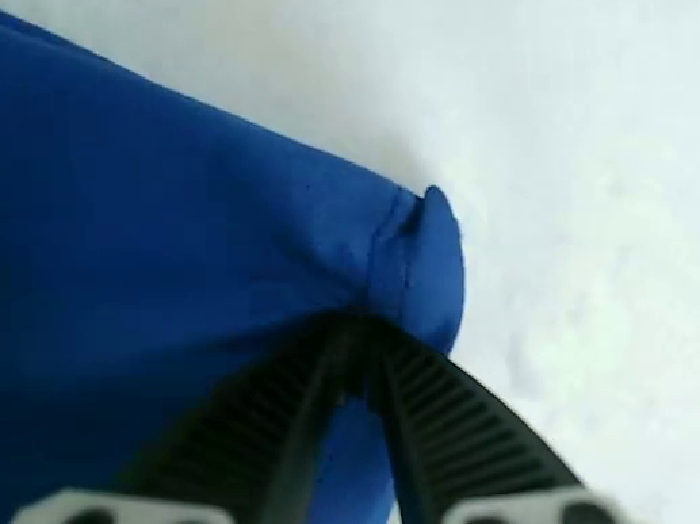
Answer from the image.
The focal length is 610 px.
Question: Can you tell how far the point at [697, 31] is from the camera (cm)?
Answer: ~12.6 cm.

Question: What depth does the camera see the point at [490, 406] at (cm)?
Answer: ~10.0 cm.

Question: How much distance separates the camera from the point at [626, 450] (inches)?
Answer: ~5.6 in.

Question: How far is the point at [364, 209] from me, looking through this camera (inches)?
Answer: ~5.2 in.

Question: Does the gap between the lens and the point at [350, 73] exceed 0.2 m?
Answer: No.

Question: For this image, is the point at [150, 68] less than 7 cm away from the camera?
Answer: No.

